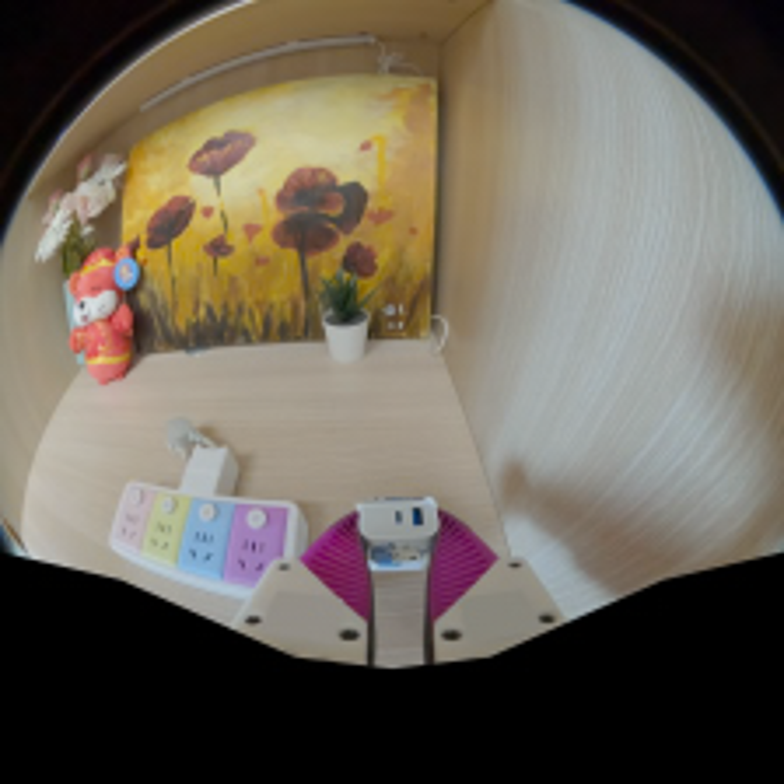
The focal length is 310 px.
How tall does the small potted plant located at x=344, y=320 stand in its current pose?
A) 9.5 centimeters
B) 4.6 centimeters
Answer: A
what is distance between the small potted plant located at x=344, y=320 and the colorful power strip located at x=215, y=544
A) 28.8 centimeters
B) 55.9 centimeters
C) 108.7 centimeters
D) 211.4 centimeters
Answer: A
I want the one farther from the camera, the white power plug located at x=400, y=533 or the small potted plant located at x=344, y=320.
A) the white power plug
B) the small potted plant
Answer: B
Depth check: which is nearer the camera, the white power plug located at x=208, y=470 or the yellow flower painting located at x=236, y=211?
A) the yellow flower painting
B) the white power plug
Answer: B
